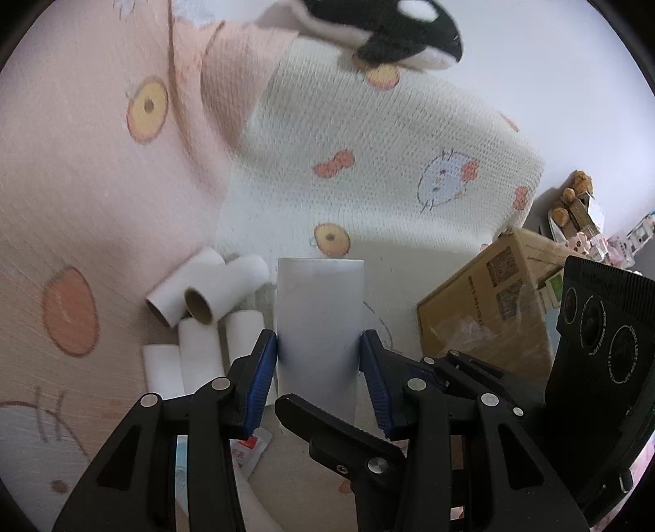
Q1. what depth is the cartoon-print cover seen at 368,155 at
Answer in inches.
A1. 12.8 in

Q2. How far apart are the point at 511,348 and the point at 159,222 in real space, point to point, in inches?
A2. 15.3 in

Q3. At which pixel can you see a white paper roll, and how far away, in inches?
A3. 320,323, 4.2 in

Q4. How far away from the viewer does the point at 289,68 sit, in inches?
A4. 8.0 in

